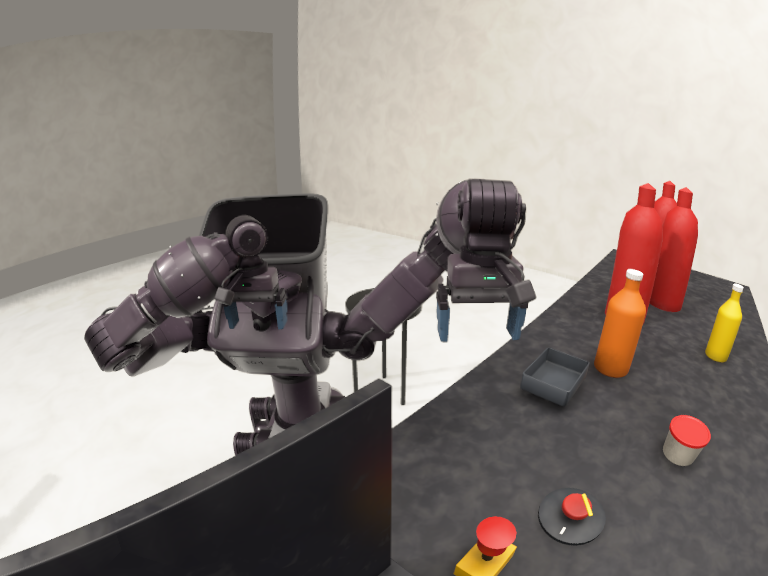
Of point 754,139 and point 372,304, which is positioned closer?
point 372,304

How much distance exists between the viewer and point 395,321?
906 mm

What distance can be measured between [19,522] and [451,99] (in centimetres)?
597.7

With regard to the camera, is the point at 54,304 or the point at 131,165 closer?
the point at 54,304

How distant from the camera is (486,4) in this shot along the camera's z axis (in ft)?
12.857

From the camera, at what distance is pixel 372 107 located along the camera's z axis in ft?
19.034

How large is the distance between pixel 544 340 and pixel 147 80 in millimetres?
9162

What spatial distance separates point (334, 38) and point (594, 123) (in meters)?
4.756

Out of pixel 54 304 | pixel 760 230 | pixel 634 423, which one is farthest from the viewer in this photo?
pixel 54 304

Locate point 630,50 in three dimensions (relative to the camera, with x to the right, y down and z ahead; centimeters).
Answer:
(260.7, -251.2, 298.7)

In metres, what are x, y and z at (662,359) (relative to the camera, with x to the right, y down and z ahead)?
(0.950, 0.244, 1.074)

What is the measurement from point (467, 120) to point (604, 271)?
3.527m

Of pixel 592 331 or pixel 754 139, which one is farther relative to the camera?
pixel 754 139

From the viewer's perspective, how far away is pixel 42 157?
5.421m

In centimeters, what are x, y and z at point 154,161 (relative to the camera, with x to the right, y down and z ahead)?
(-513.2, -282.9, 733.0)

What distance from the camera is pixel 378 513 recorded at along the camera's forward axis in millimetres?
434

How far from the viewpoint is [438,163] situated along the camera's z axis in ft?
17.251

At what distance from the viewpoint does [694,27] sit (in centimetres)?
238.2

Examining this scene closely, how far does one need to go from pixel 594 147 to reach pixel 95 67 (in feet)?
29.971

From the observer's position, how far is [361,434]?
1.188 feet

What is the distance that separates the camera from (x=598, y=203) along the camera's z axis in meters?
3.841

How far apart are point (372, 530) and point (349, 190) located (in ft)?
21.837

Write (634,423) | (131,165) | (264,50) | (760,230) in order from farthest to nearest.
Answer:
(264,50) → (131,165) → (760,230) → (634,423)
